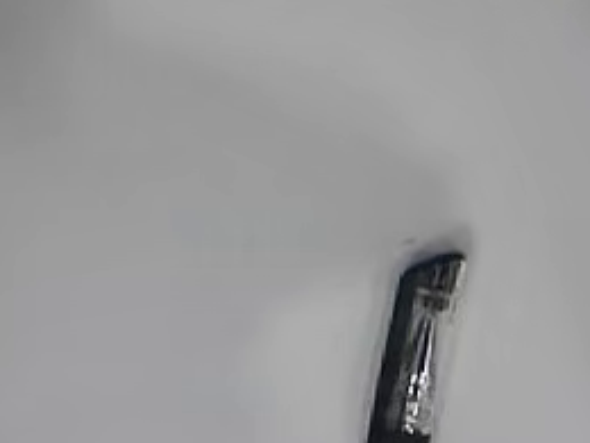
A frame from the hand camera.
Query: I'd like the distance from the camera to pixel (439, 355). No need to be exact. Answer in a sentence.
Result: Pixel (439, 355) sits 234 mm from the camera.
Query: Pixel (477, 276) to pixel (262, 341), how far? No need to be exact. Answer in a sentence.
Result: The Euclidean distance from pixel (477, 276) to pixel (262, 341) measures 48 mm.
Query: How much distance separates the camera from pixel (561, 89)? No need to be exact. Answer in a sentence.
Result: Pixel (561, 89) lies at roughly 232 mm from the camera.
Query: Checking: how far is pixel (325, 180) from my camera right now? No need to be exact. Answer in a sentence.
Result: The depth of pixel (325, 180) is 239 mm.
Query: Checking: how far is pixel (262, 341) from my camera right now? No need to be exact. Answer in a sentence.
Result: Pixel (262, 341) has a depth from the camera of 240 mm.
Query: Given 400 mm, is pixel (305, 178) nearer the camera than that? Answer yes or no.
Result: yes
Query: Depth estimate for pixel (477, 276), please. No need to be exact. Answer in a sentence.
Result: The distance from the camera to pixel (477, 276) comes out to 233 mm.
